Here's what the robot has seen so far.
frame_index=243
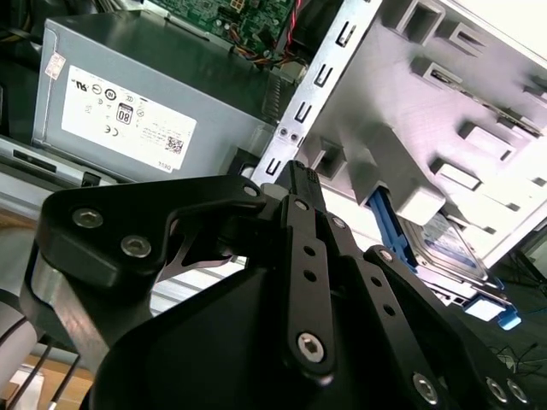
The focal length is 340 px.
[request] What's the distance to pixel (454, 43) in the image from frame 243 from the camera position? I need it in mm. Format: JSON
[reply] {"result_mm": 295}
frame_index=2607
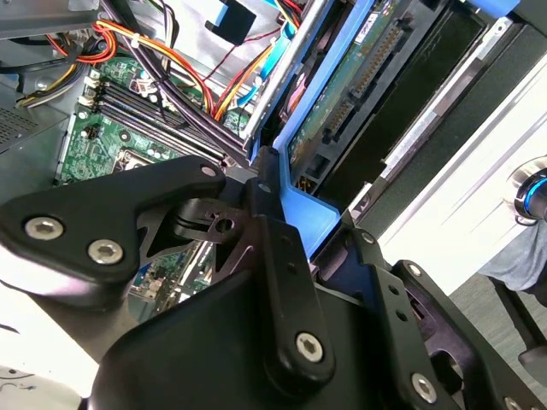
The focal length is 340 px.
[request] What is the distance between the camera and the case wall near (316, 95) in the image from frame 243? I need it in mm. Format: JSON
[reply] {"result_mm": 181}
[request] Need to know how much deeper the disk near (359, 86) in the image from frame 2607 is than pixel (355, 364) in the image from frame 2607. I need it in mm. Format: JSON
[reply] {"result_mm": 74}
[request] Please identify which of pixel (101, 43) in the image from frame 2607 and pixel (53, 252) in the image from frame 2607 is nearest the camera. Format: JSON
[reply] {"result": "pixel (53, 252) in the image from frame 2607"}
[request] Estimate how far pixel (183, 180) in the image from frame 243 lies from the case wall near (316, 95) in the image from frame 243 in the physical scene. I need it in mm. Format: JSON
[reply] {"result_mm": 104}
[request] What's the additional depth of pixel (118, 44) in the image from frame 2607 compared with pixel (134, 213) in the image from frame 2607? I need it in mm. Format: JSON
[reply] {"result_mm": 197}
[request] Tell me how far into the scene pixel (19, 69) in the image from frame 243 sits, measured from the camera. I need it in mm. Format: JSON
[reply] {"result_mm": 324}
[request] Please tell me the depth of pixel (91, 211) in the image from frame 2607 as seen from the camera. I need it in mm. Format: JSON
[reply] {"result_mm": 75}
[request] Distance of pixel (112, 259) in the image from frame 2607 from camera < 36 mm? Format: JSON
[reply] {"result": false}
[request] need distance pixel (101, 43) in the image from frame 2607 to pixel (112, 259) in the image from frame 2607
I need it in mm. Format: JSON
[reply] {"result_mm": 298}
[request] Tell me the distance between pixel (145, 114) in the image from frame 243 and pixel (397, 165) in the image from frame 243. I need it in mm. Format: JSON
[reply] {"result_mm": 206}
